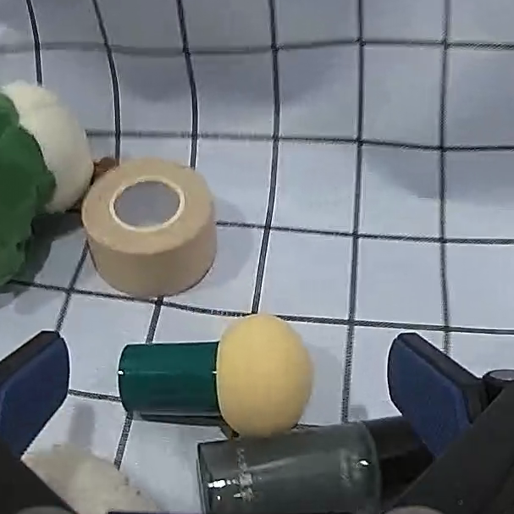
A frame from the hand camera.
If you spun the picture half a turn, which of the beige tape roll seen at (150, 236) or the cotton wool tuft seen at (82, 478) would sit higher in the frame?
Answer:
The cotton wool tuft
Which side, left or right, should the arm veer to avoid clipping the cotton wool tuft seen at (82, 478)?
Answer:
Right
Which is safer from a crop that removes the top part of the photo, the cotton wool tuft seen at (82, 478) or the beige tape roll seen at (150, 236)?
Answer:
The cotton wool tuft
